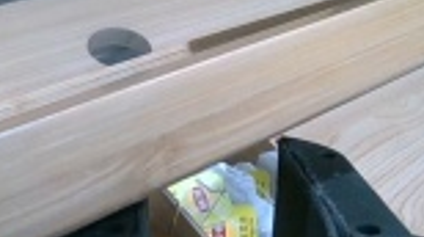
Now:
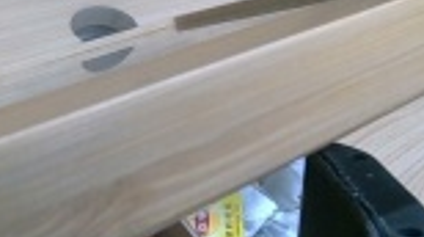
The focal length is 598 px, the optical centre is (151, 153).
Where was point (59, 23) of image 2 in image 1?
[77, 45]
